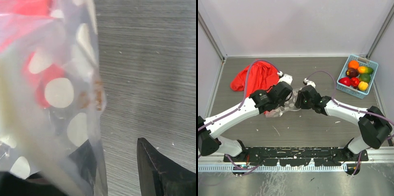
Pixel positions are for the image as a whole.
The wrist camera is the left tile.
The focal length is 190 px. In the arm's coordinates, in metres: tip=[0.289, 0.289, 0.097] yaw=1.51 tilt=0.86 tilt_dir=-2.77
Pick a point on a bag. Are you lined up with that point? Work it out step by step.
Bag: at (59, 92)
Going straight down, the gripper lands at: (148, 126)
Offset right in the image ≈ -0.120 m
Offset up in the image ≈ 0.041 m
Image right, in the arm's axes = (cos(yaw), sin(yaw)) = (cos(1.51), sin(1.51)) = (0.061, 0.998)
Image up, in the arm's axes = (-sin(yaw), cos(yaw)) = (-0.998, 0.061)
Move = offset right × image right + offset up × image up = -0.120 × (0.061, 0.998) + 0.041 × (-0.998, 0.061) = (-0.048, -0.117) m
New position = tip + move = (0.289, 0.289) + (-0.048, -0.117) = (0.241, 0.172) m
Distance to move = √((-0.048)² + (-0.117)²) = 0.126 m
Lined up (within 0.02 m)? 0.126 ≥ 0.02, so no
